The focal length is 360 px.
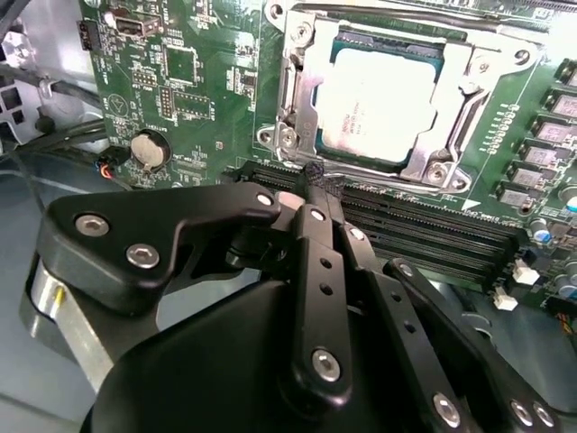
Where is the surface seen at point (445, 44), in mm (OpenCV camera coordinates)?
(58, -62, 128)

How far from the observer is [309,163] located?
16.4cm

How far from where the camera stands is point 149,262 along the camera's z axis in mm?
71

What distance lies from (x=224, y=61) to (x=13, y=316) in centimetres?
14.9

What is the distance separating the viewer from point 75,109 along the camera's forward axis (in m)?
0.224

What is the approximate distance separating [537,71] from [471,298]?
0.119 metres

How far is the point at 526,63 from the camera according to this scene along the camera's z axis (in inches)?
5.10

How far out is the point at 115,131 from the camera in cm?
20.3

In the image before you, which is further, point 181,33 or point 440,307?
point 181,33

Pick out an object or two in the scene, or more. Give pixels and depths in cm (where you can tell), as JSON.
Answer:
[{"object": "thin rod", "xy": [406, 12]}, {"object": "cpu cover", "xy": [303, 85], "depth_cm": 15.1}, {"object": "motherboard", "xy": [180, 90], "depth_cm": 17.7}]

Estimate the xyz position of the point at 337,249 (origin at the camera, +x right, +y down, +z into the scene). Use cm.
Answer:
(1.7, 1.2, 12.0)

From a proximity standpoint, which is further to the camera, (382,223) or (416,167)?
(382,223)

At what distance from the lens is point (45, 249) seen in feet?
0.226

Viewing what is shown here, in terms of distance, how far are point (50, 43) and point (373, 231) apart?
0.679 feet

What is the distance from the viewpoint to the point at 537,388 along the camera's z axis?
6.23 inches

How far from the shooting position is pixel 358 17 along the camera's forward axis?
134 mm

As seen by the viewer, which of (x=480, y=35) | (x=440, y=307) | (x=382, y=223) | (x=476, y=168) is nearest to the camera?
(x=440, y=307)

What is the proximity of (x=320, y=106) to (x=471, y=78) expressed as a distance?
5.9cm
